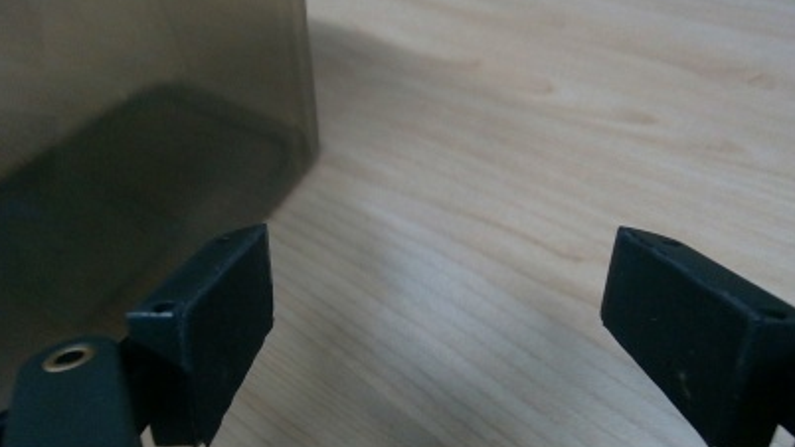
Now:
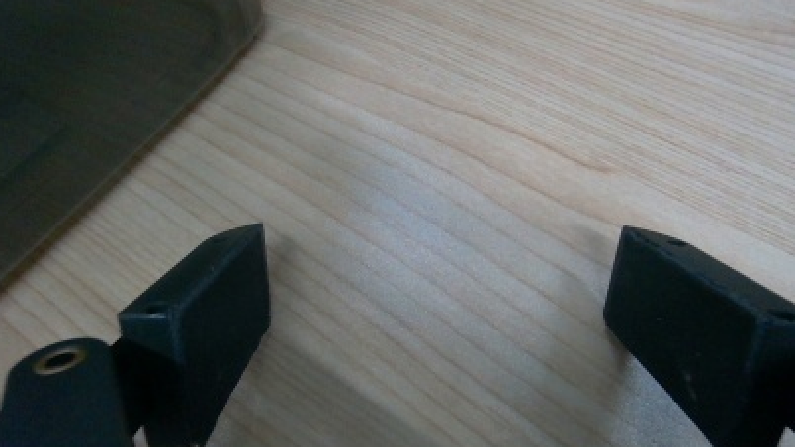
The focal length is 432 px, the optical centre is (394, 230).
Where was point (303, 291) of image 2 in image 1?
[354, 353]
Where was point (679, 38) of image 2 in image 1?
[635, 154]
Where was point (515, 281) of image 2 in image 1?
[511, 345]
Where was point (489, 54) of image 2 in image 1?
[489, 170]
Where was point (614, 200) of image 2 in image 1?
[585, 282]
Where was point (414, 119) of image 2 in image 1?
[433, 222]
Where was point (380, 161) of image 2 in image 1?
[408, 254]
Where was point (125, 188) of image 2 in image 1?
hidden
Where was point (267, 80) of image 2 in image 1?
[323, 192]
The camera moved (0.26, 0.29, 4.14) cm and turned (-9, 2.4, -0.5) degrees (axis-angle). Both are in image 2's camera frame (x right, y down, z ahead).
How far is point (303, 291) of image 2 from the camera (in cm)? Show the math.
In image 1: (354, 353)
Lens distortion: small
Corrected for the turn = (354, 353) rotated by (9, -2.4, 0.5) degrees = (336, 282)
Disparity in x = 336 - 303 = 33 px
Pixels from centre = 336 - 394 = -58 px
Depth = (focal length * move right - pixels from centre * move ahead) / disparity = (432 * 0.26 - (-58) * 4.14) / 33 = (112.32 - (-240.12)) / 33 = 352.44 / 33 = 10.7 cm
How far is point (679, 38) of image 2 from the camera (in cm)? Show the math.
In image 1: (635, 154)
Lens distortion: small
Corrected for the turn = (635, 154) rotated by (9, -2.4, 0.5) degrees = (622, 86)
Disparity in x = 622 - 679 = -57 px
Pixels from centre = 622 - 394 = 228 px
Depth = (focal length * move right - pixels from centre * move ahead) / disparity = (432 * 0.26 - 228 * 4.14) / (-57) = (112.32 - 943.92) / (-57) = -831.6 / (-57) = 14.6 cm
